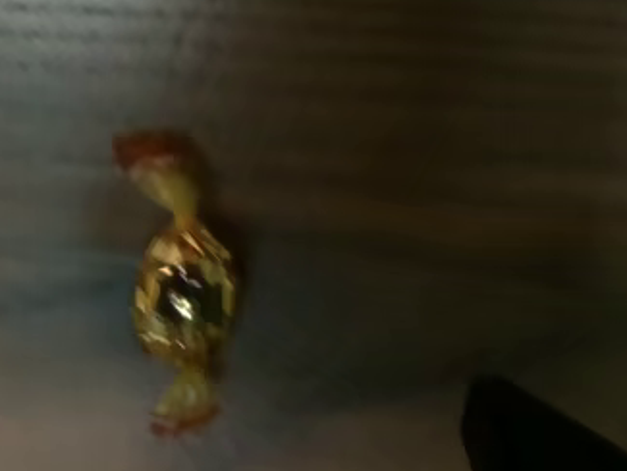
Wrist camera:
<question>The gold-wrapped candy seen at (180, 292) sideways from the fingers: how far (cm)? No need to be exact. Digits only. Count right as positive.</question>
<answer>-1</answer>
